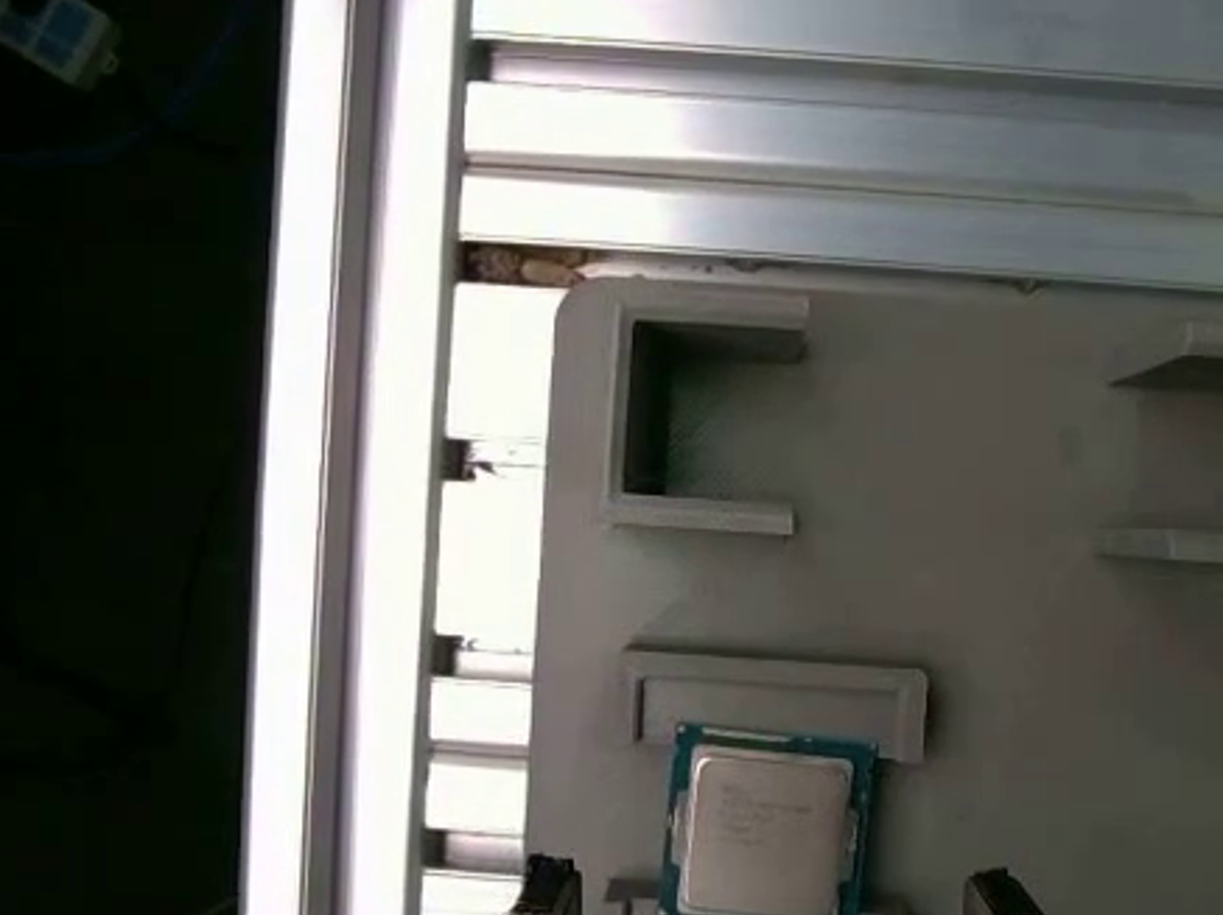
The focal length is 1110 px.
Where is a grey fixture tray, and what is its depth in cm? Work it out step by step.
Position in the image: (673, 686)
Edge pixels: (628, 695), (923, 717)
Apparent span = sqrt((923 - 628)^2 + (717 - 695)^2) = 296 px
True span: about 5.5 cm
Depth = focal length * true span / apparent span = 1110 * 5.5 / 296 = 20.6 cm
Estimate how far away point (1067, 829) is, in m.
0.218
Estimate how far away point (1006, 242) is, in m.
0.220
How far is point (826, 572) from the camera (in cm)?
21.6
